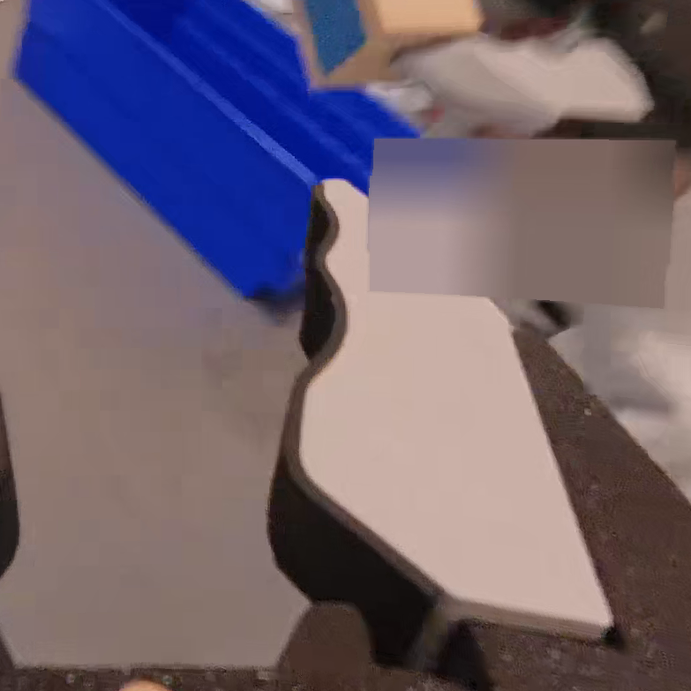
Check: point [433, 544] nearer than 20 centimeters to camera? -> yes
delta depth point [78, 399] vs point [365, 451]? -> 25.2 centimeters
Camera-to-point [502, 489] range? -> 8.0 centimeters
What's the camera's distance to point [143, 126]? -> 44.6 centimeters
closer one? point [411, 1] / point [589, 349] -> point [411, 1]
